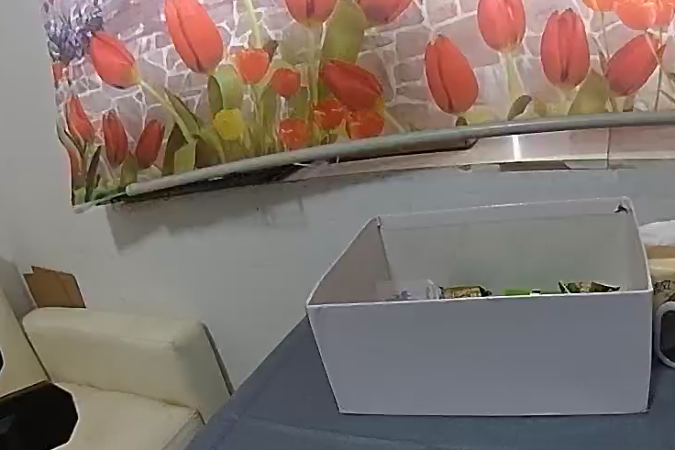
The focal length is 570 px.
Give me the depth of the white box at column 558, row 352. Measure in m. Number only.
0.437

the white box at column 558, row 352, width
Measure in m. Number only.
0.278

